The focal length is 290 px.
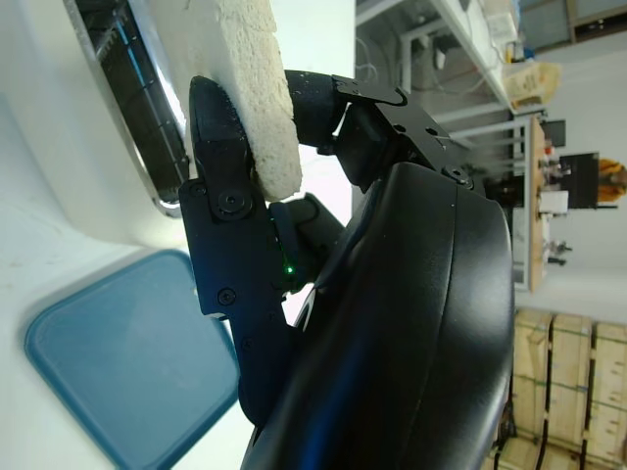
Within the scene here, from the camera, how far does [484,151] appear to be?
402.7 cm

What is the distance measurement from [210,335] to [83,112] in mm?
312

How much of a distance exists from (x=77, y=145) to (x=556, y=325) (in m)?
3.488

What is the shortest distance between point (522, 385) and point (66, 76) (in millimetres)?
3628

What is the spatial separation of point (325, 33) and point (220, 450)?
2.347 ft

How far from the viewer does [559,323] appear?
2579 mm

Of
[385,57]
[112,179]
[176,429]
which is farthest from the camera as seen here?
[385,57]

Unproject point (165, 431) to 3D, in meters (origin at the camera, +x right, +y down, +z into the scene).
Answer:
(-0.168, 0.246, 0.356)

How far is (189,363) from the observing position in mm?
377

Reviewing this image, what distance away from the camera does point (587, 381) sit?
2.361m

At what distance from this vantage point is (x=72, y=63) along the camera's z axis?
0.153 meters

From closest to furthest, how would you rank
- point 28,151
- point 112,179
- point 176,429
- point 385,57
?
point 112,179, point 28,151, point 176,429, point 385,57

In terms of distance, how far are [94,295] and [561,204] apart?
380.1cm

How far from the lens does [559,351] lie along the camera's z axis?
2516 mm

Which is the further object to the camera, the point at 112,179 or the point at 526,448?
the point at 526,448

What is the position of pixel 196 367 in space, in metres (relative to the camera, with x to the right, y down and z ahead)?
(-0.139, 0.180, 0.383)

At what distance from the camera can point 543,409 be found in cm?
254.1

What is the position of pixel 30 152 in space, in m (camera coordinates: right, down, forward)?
(-0.242, -0.069, 0.257)

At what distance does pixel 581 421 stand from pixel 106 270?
11.836ft

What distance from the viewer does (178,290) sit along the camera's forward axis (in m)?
0.365

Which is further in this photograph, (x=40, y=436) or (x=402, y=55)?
(x=402, y=55)

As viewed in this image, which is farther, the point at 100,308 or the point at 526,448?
the point at 526,448

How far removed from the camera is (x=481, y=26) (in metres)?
1.315
